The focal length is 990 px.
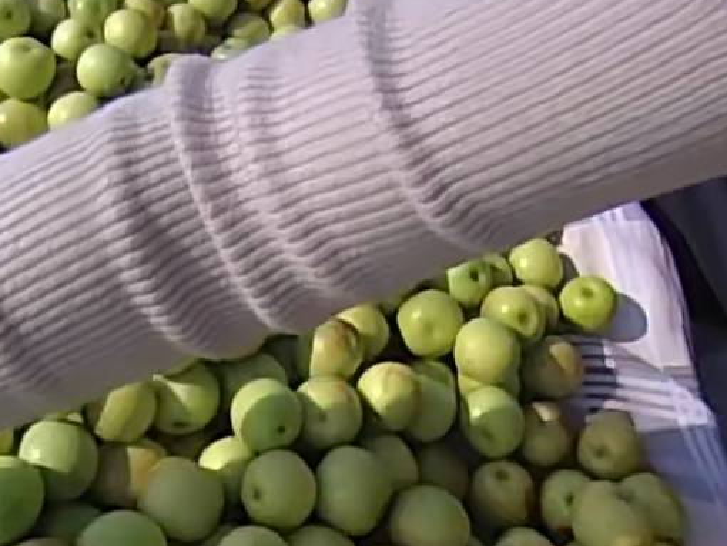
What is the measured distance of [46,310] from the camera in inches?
10.84

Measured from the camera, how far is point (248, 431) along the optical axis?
43.3 centimetres

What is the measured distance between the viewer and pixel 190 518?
418 millimetres

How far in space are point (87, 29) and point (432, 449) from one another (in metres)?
0.323

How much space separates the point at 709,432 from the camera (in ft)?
1.804

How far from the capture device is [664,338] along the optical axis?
567 millimetres

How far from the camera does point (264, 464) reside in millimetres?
420

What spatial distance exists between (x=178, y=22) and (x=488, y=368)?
0.303 meters

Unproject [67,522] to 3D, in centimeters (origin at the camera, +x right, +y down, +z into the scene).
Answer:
(-12.0, 9.9, 41.2)

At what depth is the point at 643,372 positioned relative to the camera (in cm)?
55.9

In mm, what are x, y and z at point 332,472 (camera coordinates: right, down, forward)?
(-14, 83, 439)

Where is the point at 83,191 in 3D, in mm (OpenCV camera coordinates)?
(-78, -23, 272)

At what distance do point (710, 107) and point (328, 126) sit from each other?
0.303 ft

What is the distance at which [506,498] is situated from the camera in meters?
0.486

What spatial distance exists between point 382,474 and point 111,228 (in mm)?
219

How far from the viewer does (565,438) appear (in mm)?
511

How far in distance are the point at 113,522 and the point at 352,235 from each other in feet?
0.619
